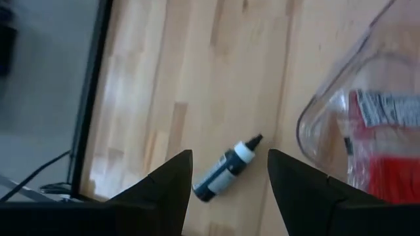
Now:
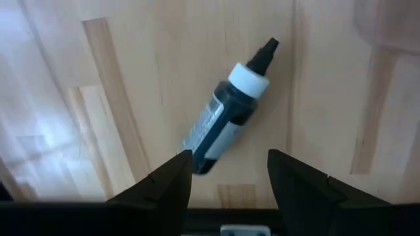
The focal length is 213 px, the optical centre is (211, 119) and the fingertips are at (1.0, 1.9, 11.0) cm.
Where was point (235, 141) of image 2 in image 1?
[230, 188]
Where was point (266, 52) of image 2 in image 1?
[254, 139]
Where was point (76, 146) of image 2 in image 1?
[137, 163]
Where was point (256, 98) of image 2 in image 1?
[246, 163]
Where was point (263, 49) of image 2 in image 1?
[254, 137]
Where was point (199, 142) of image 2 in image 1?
[208, 177]
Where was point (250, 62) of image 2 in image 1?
[247, 142]
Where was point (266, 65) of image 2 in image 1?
[254, 145]
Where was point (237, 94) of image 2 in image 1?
[236, 157]
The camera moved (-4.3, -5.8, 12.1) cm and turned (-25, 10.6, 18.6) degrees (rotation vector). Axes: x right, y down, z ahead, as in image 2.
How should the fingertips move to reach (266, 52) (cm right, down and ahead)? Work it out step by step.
In image 1: (254, 139)
Lens distortion: small
Corrected for the turn = (254, 139) rotated by (25, -10.6, -18.6) degrees = (204, 36)
Parallax in x = 204 − 266 = -62 px
Pixels from centre = 204 − 211 = -7 px
Depth = (focal length × move right − pixels from centre × move ahead) ÷ parallax = (213 × (-4.3) − (-7) × 12.1) ÷ (-62) = (-915.9 − (-84.7)) ÷ (-62) = -831.2 ÷ (-62) = 13.4 cm
Right of the camera = (x − centre x) × depth ÷ focal length = (266 − 211) × 13.4 ÷ 213 = 3.5 cm
Down from the camera = (y − centre y) × depth ÷ focal length = (52 − 119) × 13.4 ÷ 213 = -4.2 cm
Offset = (right, down, depth) − fingertips = (3.5, -4.2, 13.4) − (1.0, 1.9, 11.0) = (2.5, -6.1, 2.4) cm
Would closing now pinch that exact spot? no
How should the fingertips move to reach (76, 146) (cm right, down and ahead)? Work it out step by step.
In image 1: (137, 163)
Lens distortion: small
Corrected for the turn = (137, 163) rotated by (25, -10.6, -18.6) degrees = (96, 100)
Parallax in y = 100 − 146 = -46 px
Pixels from centre = 100 − 119 = -19 px
Depth = (focal length × move down − pixels from centre × move ahead) ÷ parallax = (213 × (-5.8) − (-19) × 12.1) ÷ (-46) = (-1235.4 − (-229.9)) ÷ (-46) = -1005.5 ÷ (-46) = 21.9 cm
Right of the camera ≈ -14.0 cm
Down from the camera ≈ 2.8 cm
Offset = (right, down, depth) − fingertips = (-14.0, 2.8, 21.9) − (1.0, 1.9, 11.0) = (-15.0, 0.9, 10.9) cm
Would closing now pinch that exact spot? no
